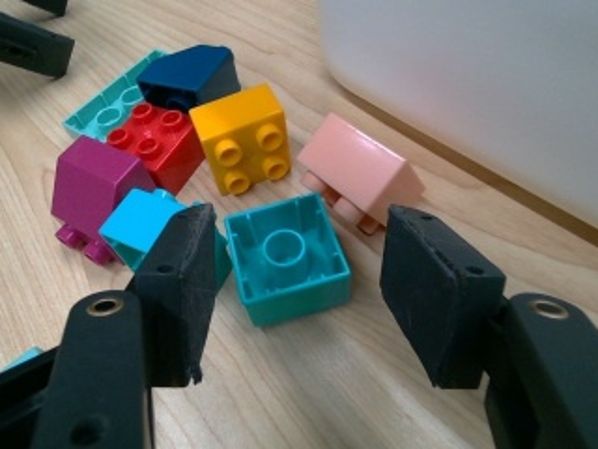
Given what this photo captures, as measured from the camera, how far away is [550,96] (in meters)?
0.112

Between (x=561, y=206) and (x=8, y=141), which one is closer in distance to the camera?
(x=561, y=206)

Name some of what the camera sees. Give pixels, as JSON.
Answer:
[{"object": "teal brick", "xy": [288, 259]}]

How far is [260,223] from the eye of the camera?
133 millimetres

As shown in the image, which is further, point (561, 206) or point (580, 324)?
point (561, 206)

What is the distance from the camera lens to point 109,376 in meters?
0.052

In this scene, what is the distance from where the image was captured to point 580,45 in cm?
9.9

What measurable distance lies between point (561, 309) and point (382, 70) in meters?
0.111

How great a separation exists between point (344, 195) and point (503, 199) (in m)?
0.066

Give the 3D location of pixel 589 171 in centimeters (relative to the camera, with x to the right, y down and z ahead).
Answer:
(8.0, -1.5, 11.8)

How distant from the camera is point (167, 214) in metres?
0.122

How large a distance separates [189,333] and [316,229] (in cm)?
6.9

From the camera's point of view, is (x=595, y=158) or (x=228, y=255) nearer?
(x=595, y=158)

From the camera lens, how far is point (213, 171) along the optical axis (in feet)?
0.496

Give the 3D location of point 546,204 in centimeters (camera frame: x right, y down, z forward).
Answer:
(8.7, -0.7, 15.0)

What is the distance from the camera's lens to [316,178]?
13.5 cm

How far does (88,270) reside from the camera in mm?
150

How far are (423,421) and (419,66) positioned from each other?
0.362 feet
